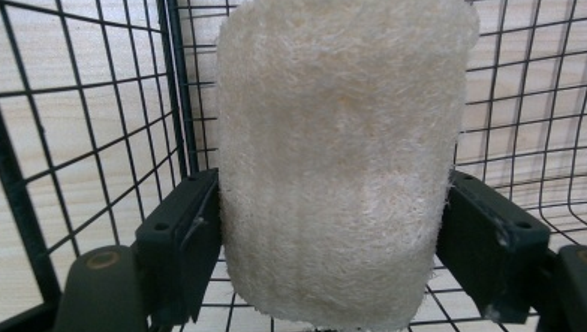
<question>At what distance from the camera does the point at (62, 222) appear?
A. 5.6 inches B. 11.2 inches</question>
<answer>A</answer>
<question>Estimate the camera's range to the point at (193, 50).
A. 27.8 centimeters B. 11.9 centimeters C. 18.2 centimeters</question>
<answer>B</answer>
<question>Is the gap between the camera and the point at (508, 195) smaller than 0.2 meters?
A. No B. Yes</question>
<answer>B</answer>
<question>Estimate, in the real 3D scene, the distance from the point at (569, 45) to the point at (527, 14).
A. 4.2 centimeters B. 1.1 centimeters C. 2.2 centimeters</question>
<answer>C</answer>
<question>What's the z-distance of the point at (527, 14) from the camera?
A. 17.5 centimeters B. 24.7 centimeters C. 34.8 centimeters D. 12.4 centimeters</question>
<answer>D</answer>
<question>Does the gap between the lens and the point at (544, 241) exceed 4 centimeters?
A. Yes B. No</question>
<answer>A</answer>
